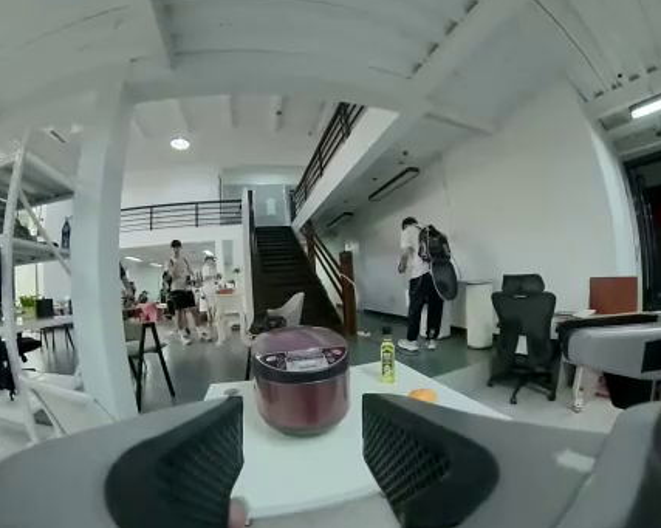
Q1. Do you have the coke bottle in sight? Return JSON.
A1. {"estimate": false}

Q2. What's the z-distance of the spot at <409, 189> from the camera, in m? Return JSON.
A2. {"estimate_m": 3.89}

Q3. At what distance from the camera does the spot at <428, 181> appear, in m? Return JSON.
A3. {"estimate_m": 3.47}

